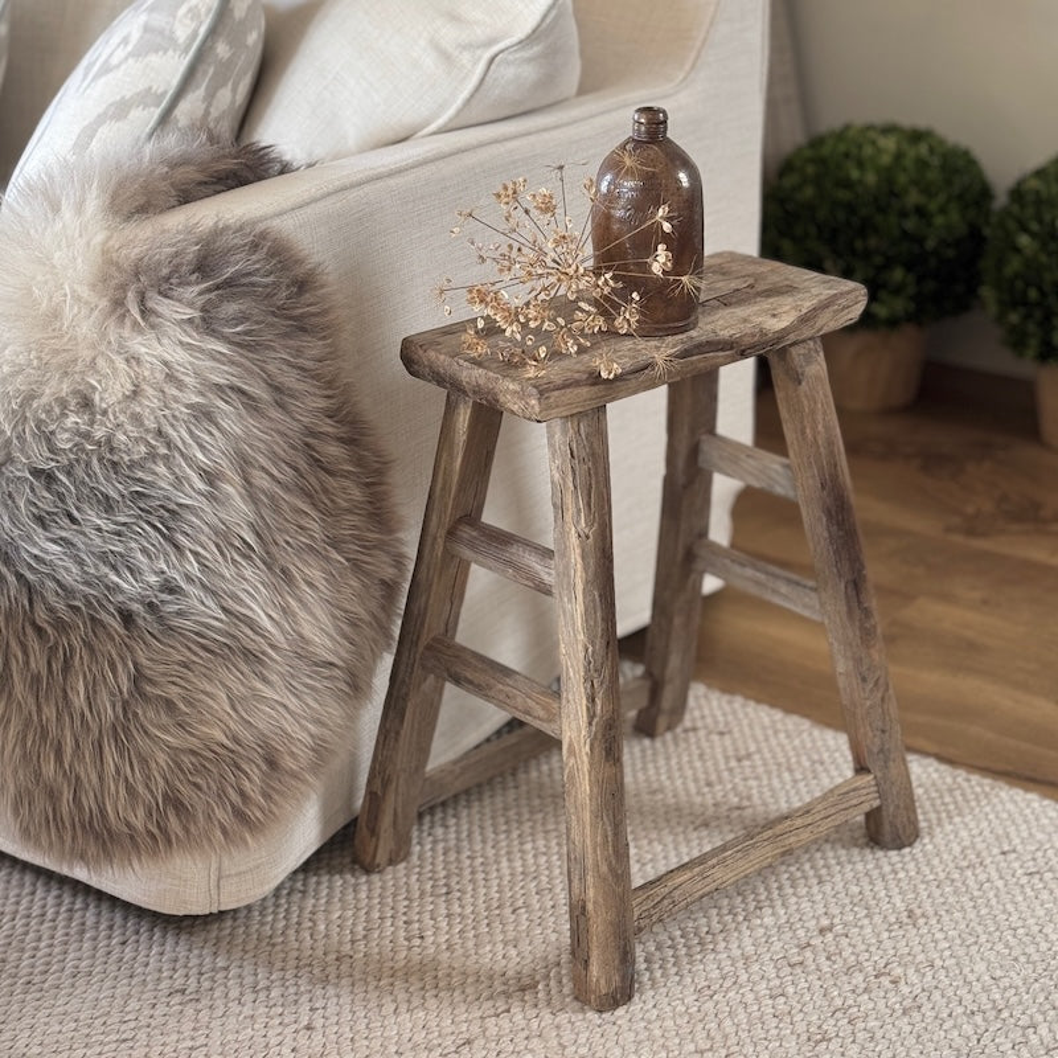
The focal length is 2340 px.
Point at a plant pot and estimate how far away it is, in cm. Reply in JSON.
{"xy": [876, 366], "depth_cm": 331.9}
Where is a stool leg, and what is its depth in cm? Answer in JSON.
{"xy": [590, 714], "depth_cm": 193.3}
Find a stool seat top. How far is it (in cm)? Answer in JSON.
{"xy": [647, 363], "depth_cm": 187.5}
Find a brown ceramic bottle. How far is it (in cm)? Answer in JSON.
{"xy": [642, 226], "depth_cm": 189.0}
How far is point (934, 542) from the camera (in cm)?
288.5
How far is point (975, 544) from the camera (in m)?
2.876
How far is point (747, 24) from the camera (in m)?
2.401
